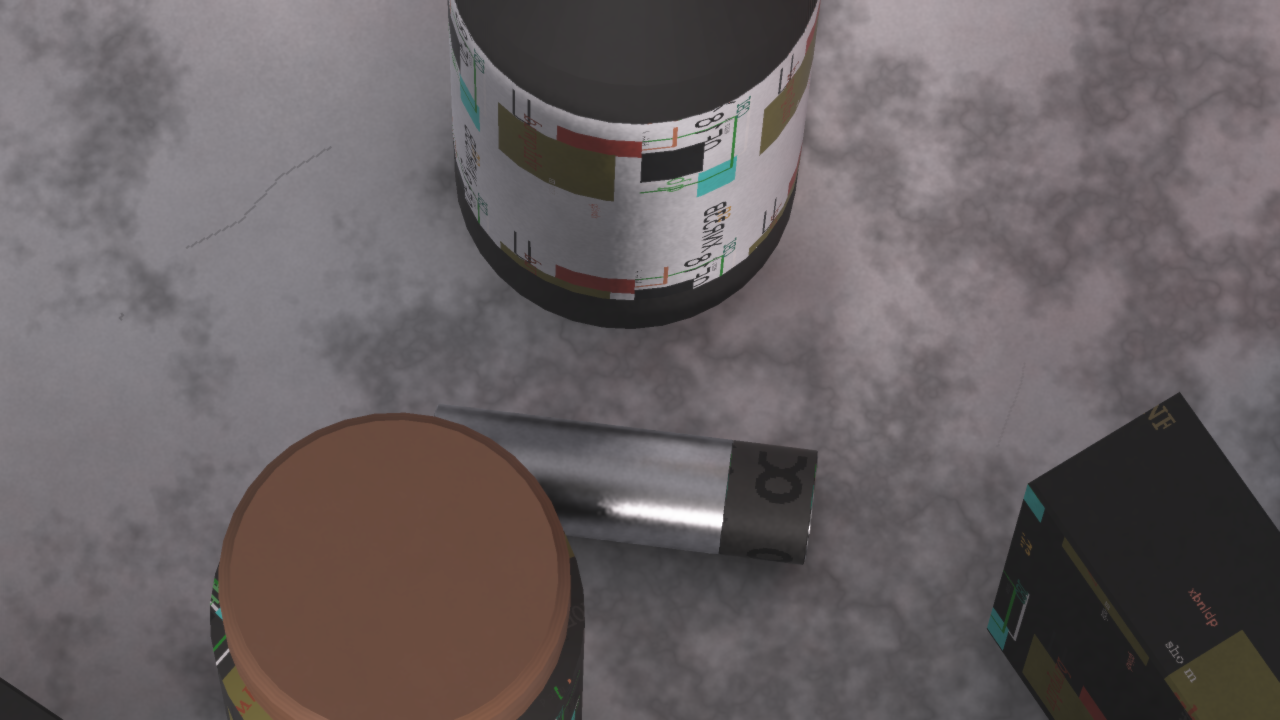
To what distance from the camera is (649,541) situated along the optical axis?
35.19 inches

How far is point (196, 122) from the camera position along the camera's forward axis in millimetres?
933

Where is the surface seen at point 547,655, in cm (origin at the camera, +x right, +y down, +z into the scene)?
(-1.5, 4.6, 77.6)

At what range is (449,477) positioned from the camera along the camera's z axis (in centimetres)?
78.4

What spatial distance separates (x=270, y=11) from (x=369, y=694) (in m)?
0.210

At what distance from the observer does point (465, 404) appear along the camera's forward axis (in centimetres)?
91.4

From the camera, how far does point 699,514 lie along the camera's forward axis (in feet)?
2.913

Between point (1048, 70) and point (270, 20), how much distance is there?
0.149 meters

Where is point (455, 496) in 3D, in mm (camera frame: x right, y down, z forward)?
(-29, 22, 783)

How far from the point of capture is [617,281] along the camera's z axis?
2.946 ft

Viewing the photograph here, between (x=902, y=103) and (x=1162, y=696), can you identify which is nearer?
(x=1162, y=696)

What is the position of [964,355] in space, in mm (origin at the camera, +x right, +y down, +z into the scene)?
(60, -1, 920)

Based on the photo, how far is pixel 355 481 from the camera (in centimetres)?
78.4

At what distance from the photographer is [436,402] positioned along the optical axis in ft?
3.000

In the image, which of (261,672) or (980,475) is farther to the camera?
(980,475)

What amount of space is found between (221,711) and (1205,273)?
0.661 feet

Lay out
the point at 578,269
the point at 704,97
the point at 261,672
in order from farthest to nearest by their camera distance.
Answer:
the point at 578,269 > the point at 704,97 > the point at 261,672

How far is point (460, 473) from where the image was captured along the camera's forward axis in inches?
30.89

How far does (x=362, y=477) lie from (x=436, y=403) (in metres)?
0.131

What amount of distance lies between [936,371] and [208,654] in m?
0.145

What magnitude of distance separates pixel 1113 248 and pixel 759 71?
0.124 meters

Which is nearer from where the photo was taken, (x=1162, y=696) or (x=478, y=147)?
(x=1162, y=696)

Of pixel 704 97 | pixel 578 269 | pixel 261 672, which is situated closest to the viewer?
pixel 261 672
